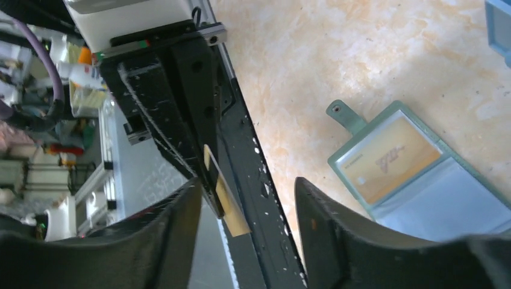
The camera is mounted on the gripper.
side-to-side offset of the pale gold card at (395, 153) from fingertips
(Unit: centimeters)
right 14.8

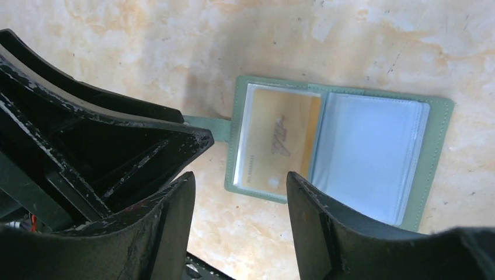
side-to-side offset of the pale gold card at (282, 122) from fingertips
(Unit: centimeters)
right 3.4

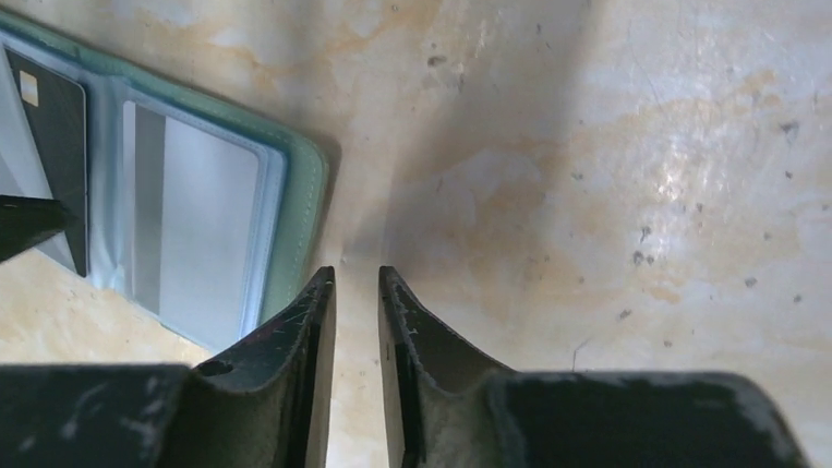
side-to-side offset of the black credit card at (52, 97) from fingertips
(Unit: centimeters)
left 10.6

